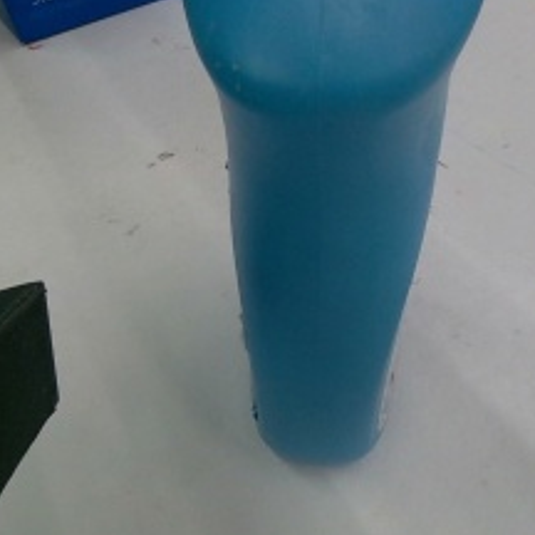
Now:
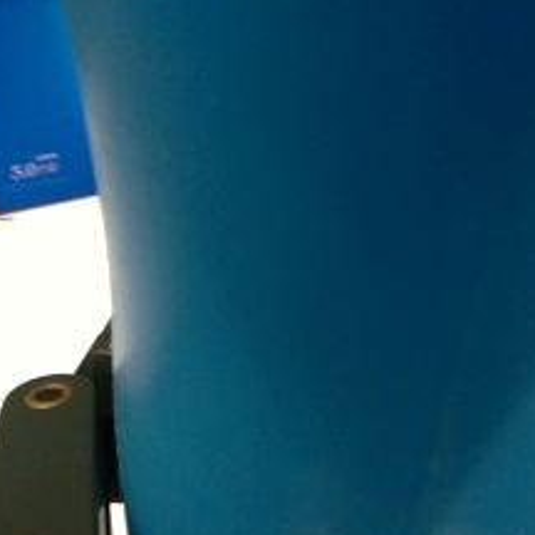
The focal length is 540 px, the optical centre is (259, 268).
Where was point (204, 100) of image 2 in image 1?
out of view
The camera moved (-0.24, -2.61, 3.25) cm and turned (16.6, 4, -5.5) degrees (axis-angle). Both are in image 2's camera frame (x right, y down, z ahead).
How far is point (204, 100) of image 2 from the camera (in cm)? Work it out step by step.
Match in image 1: out of view, so can't triangulate
Depth ≈ 4.5 cm
